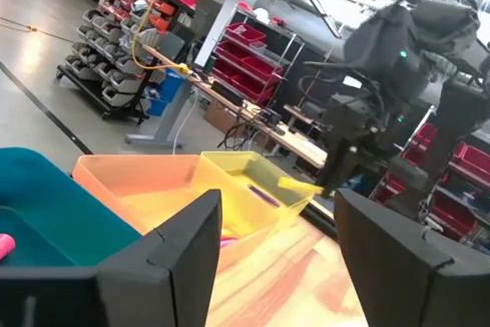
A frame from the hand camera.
lateral/vertical alignment correction for the pink marker at (0, 246)
Use meters.
Answer:
left: 0.218, down: 0.111
The pink marker at (0, 246): how far in front of the fingers, along the direction the hand points? Use meters. Number only.
Answer:
0.125
